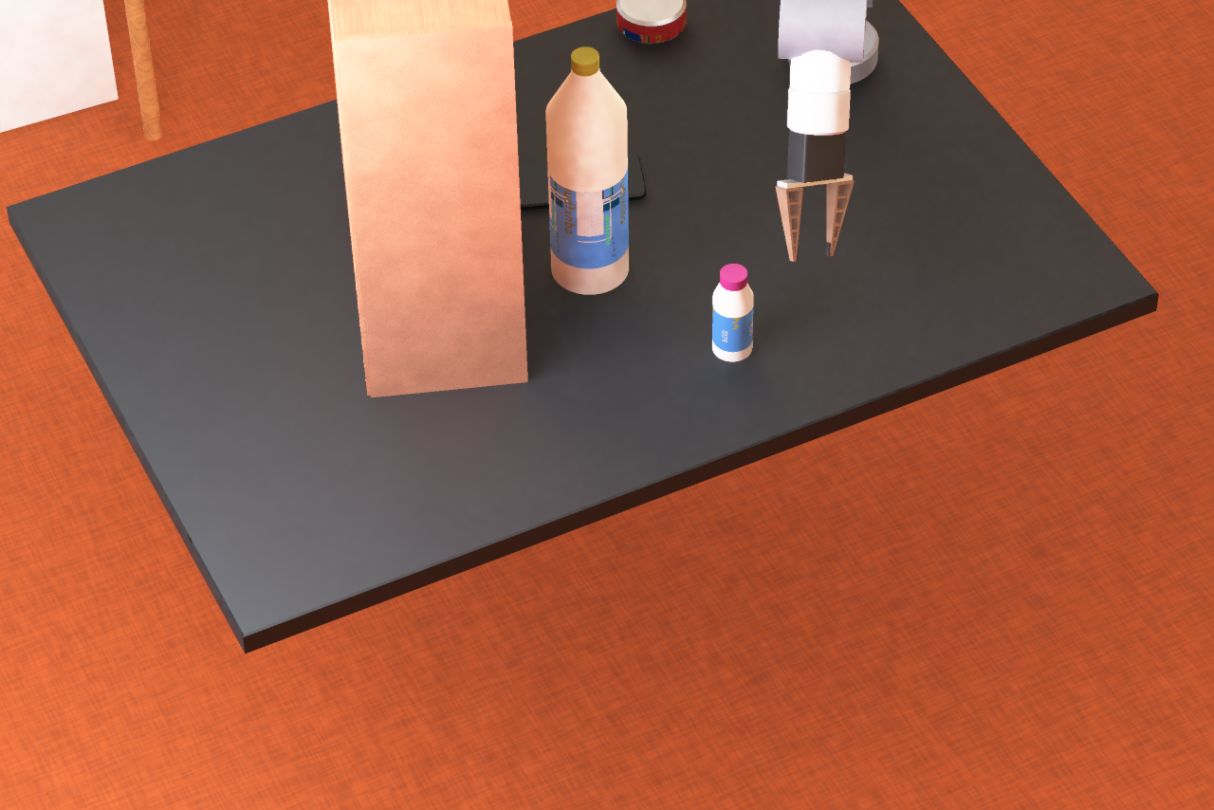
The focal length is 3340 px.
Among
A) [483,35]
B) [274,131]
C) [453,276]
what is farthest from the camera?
[274,131]

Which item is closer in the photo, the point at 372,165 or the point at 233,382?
the point at 372,165

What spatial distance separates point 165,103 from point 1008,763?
1.76 m

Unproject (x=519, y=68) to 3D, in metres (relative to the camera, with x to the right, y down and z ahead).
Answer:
(-0.106, -0.405, 4.027)

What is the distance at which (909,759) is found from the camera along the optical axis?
167.86 inches

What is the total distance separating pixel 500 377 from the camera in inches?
143.62

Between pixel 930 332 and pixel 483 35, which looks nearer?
pixel 483 35

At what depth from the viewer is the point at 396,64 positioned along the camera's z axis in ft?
10.88

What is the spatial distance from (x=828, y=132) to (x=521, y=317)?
1.256 feet

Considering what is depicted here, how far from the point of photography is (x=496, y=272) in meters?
3.54

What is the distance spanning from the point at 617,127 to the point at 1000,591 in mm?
1141

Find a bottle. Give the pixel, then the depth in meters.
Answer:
(732, 315), 3.625 meters

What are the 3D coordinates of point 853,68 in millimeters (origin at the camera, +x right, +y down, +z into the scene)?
(293, -400, 3977)

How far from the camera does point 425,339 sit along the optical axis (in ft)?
11.79

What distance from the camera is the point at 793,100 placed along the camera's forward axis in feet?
11.63

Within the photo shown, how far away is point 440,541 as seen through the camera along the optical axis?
349.9cm

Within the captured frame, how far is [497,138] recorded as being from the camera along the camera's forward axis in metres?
3.40

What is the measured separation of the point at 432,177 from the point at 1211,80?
6.864ft
